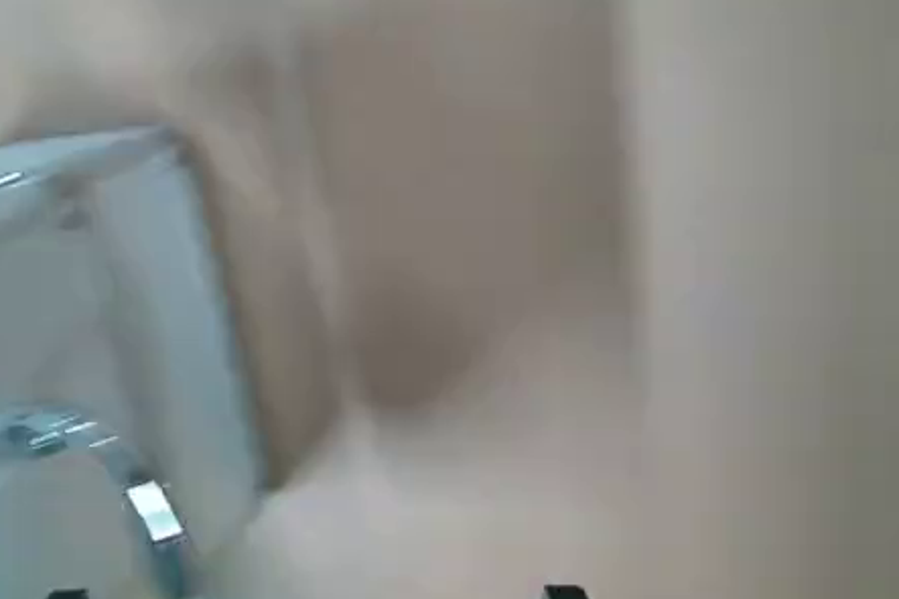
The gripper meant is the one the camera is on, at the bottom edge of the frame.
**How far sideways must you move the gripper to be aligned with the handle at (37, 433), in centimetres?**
12.6 centimetres left to line up with the handle at (37, 433).

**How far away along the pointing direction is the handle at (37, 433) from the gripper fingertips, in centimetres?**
16.1 centimetres forward.

